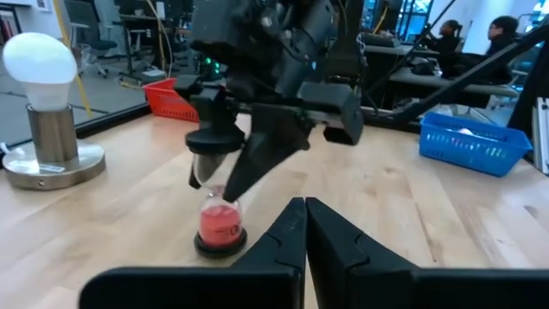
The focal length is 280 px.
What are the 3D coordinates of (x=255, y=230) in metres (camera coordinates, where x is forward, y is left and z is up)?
(0.277, 0.019, -0.076)

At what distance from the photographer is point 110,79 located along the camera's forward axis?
4.05 metres

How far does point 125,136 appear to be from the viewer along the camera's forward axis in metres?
0.46

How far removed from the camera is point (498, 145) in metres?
0.42

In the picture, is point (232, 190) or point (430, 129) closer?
point (232, 190)

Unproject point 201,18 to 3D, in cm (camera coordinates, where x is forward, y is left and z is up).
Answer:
(18.7, 4.9, 9.0)

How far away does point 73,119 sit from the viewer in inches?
12.84

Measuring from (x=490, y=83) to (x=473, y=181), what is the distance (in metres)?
0.60

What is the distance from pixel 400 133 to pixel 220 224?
489 mm

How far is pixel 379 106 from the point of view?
2.990 feet

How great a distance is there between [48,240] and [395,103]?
36.64 inches

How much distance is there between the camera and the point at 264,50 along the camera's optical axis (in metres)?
0.21

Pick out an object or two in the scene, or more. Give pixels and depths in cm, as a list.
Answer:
- small hourglass [219,215]: 23.4 cm

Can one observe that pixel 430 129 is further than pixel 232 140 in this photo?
Yes

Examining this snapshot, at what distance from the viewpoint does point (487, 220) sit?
32.5 centimetres

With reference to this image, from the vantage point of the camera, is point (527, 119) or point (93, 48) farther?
point (93, 48)

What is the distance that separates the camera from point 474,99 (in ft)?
2.77

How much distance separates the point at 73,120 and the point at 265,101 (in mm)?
255
